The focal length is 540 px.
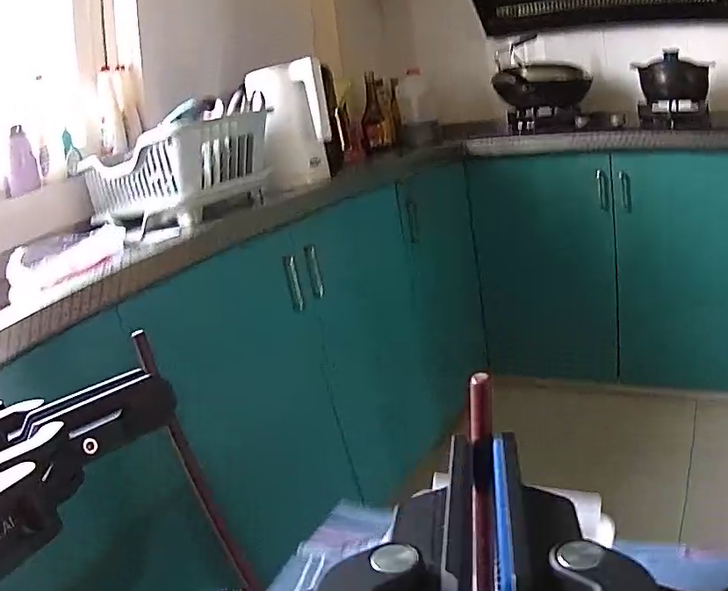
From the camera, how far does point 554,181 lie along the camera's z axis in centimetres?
138.0

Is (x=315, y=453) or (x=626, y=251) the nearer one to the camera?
(x=315, y=453)

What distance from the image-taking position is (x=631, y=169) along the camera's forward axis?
4.089ft

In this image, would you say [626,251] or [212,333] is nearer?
[212,333]

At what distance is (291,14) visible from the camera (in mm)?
1626

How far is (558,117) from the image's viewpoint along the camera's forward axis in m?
1.500

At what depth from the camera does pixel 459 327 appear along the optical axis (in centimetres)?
151.6

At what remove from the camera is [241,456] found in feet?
2.846

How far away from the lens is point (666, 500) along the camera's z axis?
1.037 meters

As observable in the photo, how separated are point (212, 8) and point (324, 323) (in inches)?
39.98

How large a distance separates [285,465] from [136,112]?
94.4cm

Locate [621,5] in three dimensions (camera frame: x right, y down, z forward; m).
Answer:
(0.790, -0.977, 1.451)

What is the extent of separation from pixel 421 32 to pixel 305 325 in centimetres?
144.2

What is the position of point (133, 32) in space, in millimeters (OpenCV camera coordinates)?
(-633, -668, 1197)

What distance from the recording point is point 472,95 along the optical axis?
1.900 meters

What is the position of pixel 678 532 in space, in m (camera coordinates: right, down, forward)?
(0.657, 0.520, 0.942)

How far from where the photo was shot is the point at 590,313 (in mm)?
1456

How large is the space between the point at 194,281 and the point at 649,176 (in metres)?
1.105

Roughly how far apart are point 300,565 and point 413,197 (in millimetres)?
951

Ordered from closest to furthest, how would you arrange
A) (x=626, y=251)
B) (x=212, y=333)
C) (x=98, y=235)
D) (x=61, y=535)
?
(x=61, y=535)
(x=212, y=333)
(x=98, y=235)
(x=626, y=251)

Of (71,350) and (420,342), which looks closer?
(71,350)

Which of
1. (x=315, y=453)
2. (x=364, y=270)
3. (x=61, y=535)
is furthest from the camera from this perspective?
(x=364, y=270)

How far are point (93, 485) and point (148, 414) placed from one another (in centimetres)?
59.3
